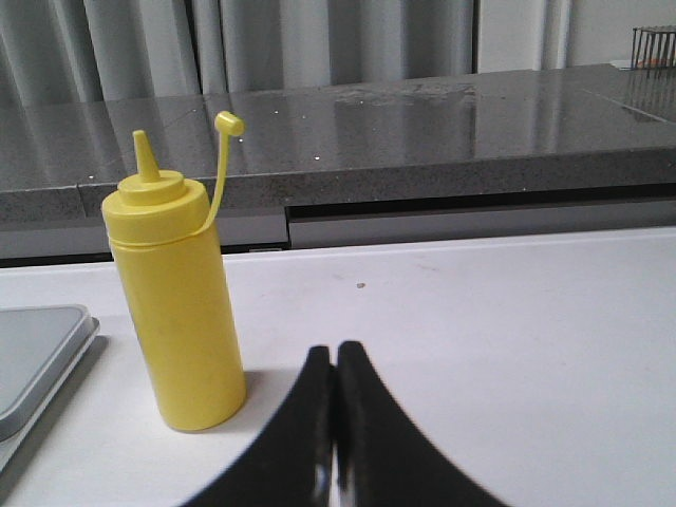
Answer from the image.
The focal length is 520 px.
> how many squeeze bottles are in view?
There is one squeeze bottle.
> nearer the camera? the bottle @ (x=174, y=306) or the spot at (x=297, y=199)
the bottle @ (x=174, y=306)
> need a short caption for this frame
Yellow squeeze bottle on a white surface
> In this image, which is closer: the spot at (x=198, y=271) or the spot at (x=300, y=30)?
the spot at (x=198, y=271)
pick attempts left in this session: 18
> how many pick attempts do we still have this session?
18 pick attempts
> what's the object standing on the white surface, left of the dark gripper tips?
It's a yellow plastic squeeze bottle with a pointed nozzle.
> Estimate how far from the lens the spot at (x=404, y=295) is. I need it in millimeters.
about 503 mm
